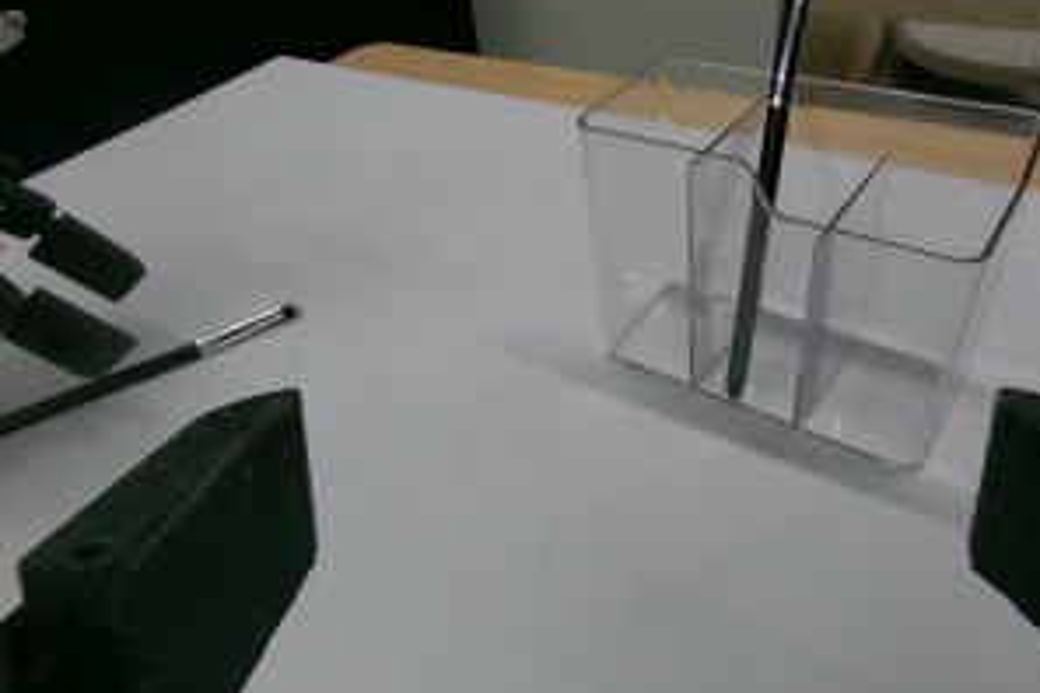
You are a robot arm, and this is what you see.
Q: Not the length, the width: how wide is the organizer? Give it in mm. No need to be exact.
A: approximately 125 millimeters
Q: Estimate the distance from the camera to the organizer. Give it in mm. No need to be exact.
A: approximately 247 millimeters
